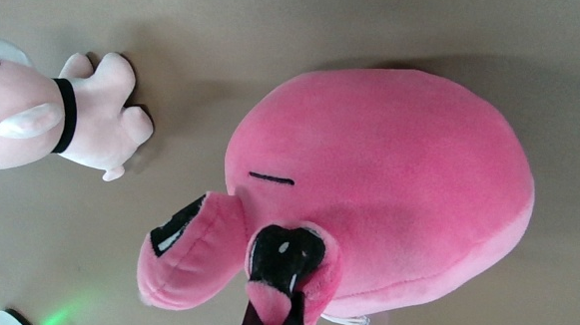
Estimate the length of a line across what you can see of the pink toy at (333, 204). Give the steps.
True size ~ 19.7 cm
Opposite edges: (146, 300), (502, 118)
Size in pixels = sqrt((502 - 146)**2 + (300 - 118)**2) = 400 px
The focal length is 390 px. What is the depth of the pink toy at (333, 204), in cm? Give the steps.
Depth = focal length * true size / size in pixels = 390 * 19.7 / 400 = 19.2 cm
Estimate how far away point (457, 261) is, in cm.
17.8
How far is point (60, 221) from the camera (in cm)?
63.6
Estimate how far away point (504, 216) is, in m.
0.185
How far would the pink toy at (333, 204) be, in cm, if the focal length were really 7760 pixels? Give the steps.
Depth = focal length * true size / size in pixels = 7760 * 19.7 / 400 = 382.2 cm
